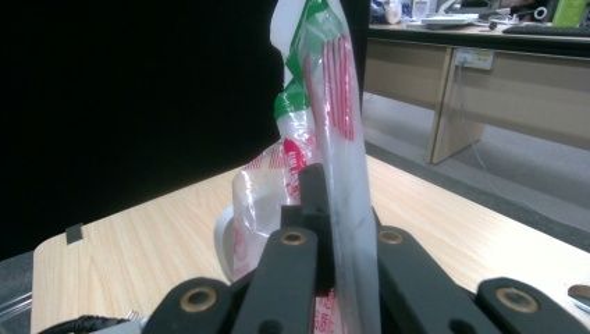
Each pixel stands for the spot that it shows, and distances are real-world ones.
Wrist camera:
How far would I have to move to get from the spot at (220, 319) to the spot at (145, 43) in a straight line? 76.8 cm
Tell me the distance between the spot at (66, 281) and the spot at (216, 128). 53.1 cm
Using depth, how far is the spot at (522, 188) from the spot at (196, 166)? 173.8 cm
Compute the depth of the spot at (139, 228) in camera coordinates. 48.3 cm
Quick one: depth of the spot at (196, 166)? 86.6 cm
Need to know the nearer one: the spot at (145, 43) or the spot at (216, 128). the spot at (145, 43)
Please report the distance between the lens and the spot at (66, 281). 39.8 cm
